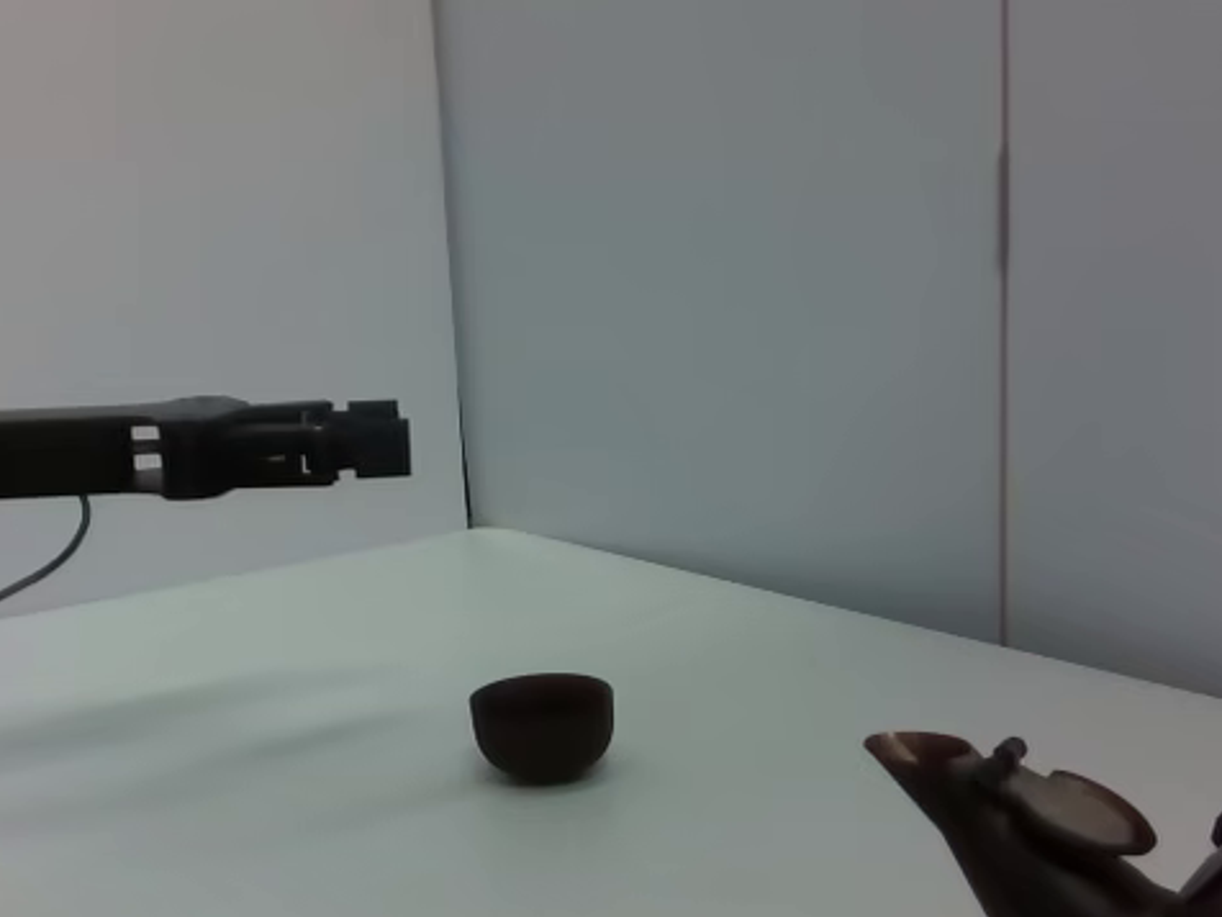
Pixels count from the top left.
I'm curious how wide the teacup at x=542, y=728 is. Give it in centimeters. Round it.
I'd estimate 5 centimeters.
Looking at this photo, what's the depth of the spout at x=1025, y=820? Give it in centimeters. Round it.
Depth: 28 centimeters.
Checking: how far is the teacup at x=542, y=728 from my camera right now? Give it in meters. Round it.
Looks like 0.53 meters.
